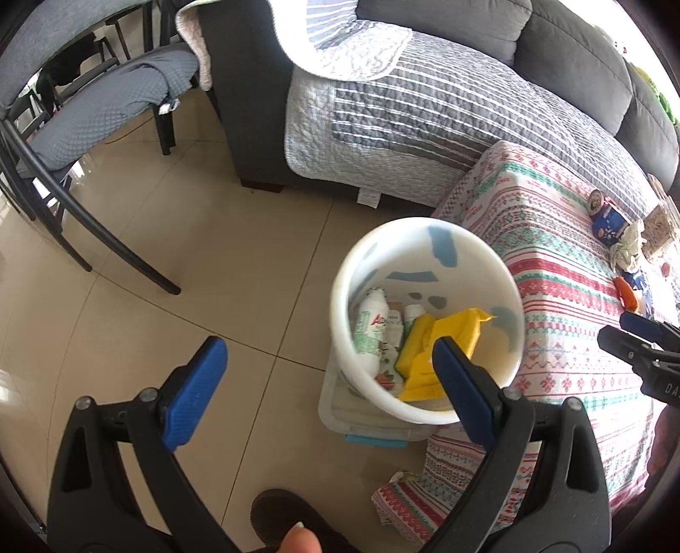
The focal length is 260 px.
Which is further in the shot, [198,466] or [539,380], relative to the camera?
[198,466]

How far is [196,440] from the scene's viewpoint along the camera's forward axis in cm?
37.6

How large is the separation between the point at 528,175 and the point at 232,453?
671 mm

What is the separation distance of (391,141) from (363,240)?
0.912ft

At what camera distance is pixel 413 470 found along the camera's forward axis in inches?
14.05

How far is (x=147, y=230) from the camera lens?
0.608 metres

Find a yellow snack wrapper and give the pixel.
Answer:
(451, 332)

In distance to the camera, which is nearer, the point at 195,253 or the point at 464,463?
the point at 464,463

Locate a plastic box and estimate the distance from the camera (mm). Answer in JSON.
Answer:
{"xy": [366, 421], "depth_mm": 309}

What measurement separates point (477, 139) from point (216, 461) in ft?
2.429

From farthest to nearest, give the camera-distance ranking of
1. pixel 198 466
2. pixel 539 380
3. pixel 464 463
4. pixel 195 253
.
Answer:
1. pixel 195 253
2. pixel 198 466
3. pixel 464 463
4. pixel 539 380

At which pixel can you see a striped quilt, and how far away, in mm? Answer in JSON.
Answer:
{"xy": [404, 98], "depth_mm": 337}

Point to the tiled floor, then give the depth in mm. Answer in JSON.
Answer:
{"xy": [170, 255], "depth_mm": 570}

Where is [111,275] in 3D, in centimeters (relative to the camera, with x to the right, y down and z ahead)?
(-59.9, 2.1, 53.4)

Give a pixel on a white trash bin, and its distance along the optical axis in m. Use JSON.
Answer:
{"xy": [425, 238], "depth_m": 0.254}

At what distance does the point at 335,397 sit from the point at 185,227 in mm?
559

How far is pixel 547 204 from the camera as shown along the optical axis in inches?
9.87

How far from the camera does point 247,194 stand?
2.188ft

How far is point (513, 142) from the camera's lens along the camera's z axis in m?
0.306

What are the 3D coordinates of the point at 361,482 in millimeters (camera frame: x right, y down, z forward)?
(58, 389, 352)

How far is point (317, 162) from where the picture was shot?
19.22 inches

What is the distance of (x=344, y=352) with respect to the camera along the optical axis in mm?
178

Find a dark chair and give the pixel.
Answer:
[106, 115]
